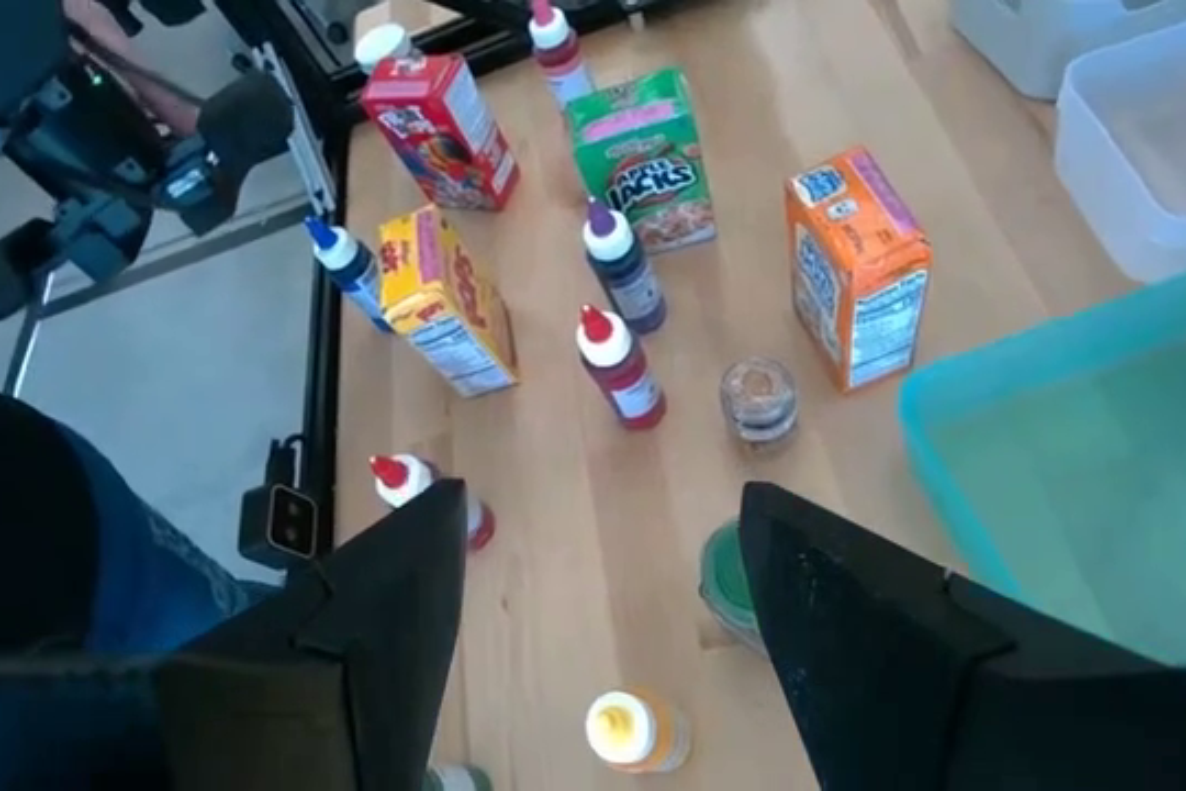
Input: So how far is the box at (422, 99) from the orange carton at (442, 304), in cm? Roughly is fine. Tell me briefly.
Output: Looks like 18 centimeters.
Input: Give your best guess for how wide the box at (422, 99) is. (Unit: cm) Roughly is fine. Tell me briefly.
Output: Close to 8 centimeters.
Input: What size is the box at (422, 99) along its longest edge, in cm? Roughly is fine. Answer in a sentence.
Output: I'd put the box at (422, 99) at 13 centimeters.
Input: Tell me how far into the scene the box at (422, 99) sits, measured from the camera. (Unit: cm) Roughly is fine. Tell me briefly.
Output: About 50 centimeters.
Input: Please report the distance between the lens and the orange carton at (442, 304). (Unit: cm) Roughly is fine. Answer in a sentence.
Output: That's 41 centimeters.
